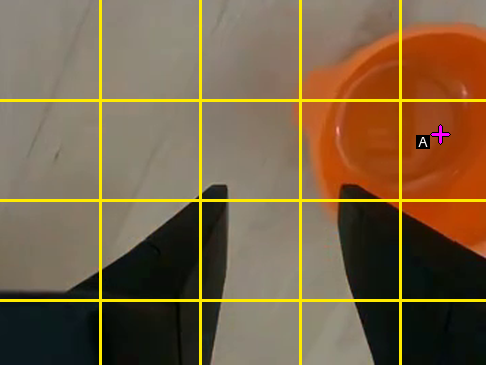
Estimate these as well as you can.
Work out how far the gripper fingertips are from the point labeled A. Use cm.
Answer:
around 7.9 cm
